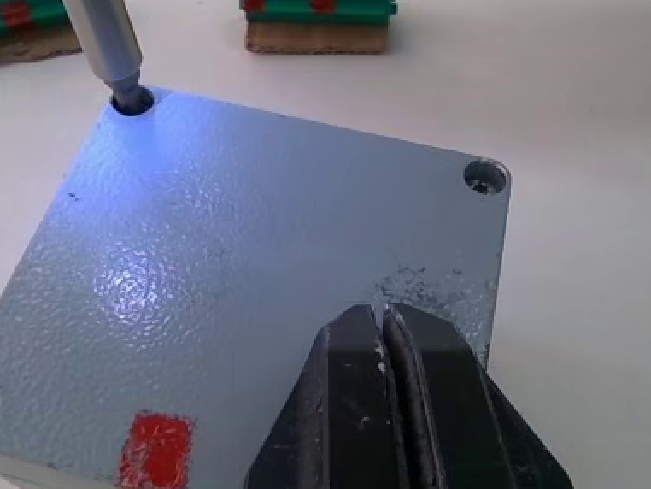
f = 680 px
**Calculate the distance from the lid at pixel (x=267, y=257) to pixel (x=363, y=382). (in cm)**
4.4 centimetres

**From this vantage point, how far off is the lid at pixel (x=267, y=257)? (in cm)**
11.3 centimetres

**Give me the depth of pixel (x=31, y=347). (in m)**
0.101 metres

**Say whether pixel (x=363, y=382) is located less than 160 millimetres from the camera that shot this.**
Yes

